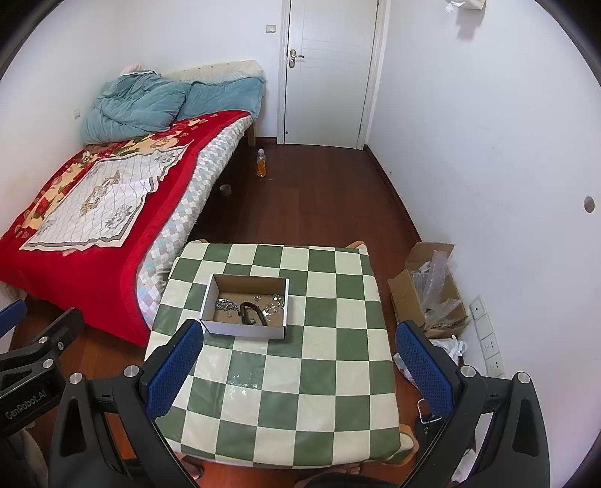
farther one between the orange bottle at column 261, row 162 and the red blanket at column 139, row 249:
orange bottle
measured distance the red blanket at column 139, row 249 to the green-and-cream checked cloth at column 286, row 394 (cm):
56.1
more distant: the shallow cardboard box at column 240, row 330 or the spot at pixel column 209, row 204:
spot at pixel column 209, row 204
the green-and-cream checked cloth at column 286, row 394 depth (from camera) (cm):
40.8
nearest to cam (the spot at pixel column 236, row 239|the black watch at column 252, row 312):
black watch at column 252, row 312
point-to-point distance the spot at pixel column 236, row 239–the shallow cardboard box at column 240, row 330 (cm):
91.1
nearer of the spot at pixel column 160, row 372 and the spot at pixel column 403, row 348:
spot at pixel column 160, row 372
